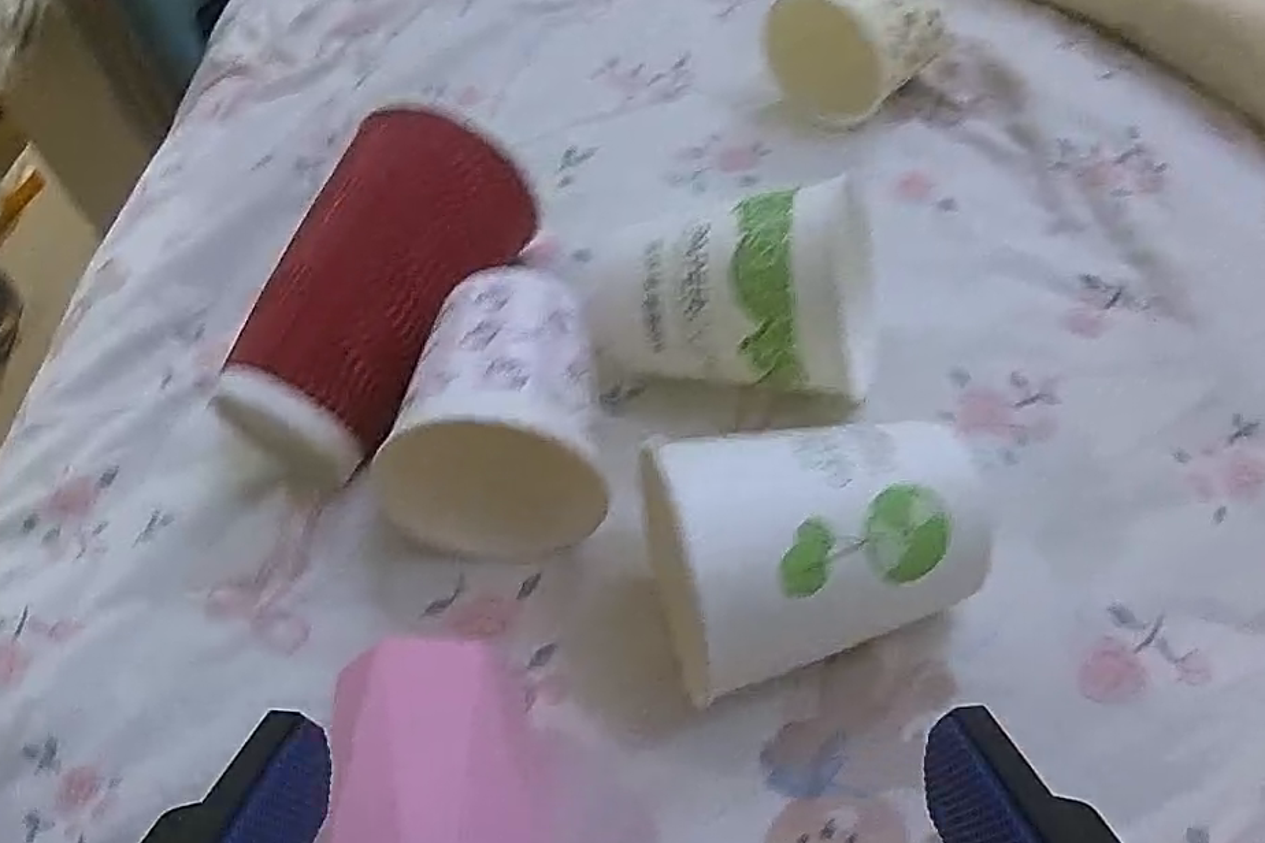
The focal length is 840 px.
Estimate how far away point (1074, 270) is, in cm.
29.6
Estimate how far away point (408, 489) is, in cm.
24.5
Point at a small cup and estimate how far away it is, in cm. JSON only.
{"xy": [490, 467], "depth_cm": 23.7}
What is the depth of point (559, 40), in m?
0.439
